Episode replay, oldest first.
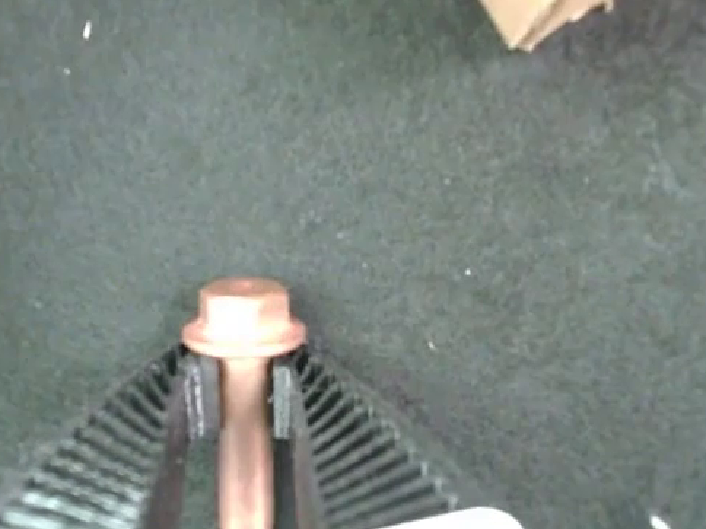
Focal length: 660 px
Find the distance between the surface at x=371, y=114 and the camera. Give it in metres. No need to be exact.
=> About 0.12 m.
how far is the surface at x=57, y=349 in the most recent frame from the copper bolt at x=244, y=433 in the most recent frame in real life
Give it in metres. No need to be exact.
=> About 0.05 m.
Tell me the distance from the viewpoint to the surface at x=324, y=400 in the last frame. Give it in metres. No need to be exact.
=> About 0.11 m.
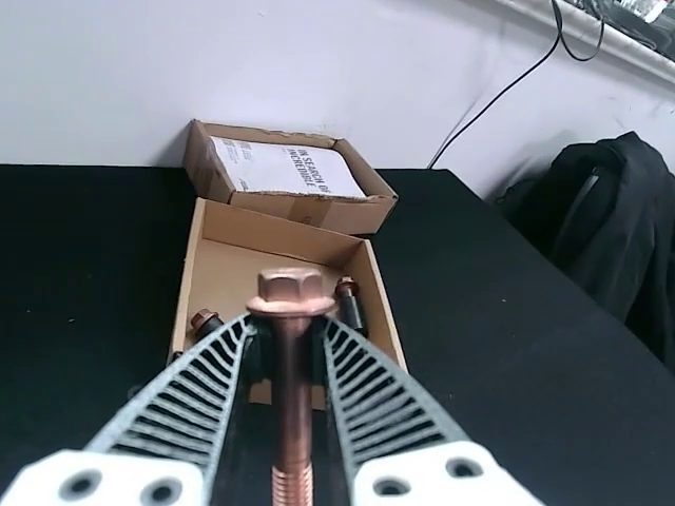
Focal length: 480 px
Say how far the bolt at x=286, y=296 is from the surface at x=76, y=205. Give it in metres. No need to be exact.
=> About 0.31 m.
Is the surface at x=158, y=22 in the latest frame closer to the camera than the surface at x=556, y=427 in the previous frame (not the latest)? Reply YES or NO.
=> NO.
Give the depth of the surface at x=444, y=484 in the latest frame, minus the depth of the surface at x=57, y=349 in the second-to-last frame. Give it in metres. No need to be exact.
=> -0.07 m.
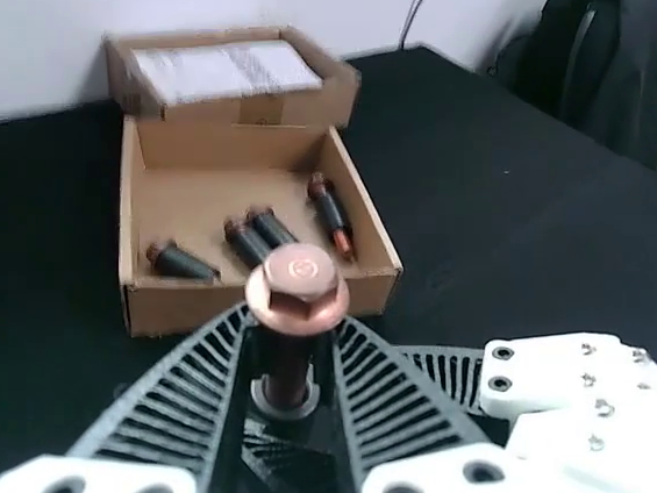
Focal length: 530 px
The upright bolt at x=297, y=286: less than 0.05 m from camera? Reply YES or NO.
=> NO.
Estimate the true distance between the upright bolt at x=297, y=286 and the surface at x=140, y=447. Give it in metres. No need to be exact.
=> About 0.05 m.
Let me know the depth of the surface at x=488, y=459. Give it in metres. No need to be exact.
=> About 0.08 m.
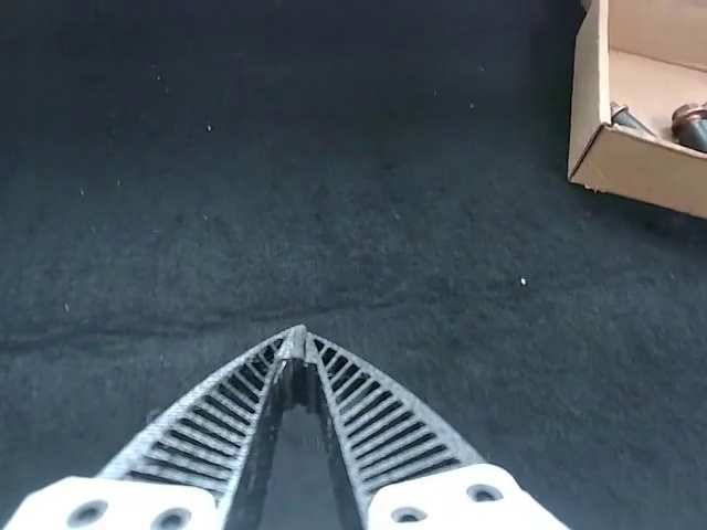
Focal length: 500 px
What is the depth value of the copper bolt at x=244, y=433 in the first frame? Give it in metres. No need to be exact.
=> About 0.12 m.
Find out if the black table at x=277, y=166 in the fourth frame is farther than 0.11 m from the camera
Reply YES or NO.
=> YES.
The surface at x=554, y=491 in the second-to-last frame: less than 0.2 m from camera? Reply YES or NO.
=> YES.
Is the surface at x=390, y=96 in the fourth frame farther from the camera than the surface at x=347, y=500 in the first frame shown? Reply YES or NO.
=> YES.
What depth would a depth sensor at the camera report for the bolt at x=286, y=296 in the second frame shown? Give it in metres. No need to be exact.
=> About 0.13 m.
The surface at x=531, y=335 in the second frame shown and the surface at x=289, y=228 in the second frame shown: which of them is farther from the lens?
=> The surface at x=531, y=335 in the second frame shown.
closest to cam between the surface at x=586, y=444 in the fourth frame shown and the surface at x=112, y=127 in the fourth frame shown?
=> The surface at x=586, y=444 in the fourth frame shown.
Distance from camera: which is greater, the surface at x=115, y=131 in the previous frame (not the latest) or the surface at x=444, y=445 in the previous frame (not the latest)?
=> The surface at x=115, y=131 in the previous frame (not the latest).
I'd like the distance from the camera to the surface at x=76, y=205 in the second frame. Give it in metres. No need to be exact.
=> About 0.37 m.
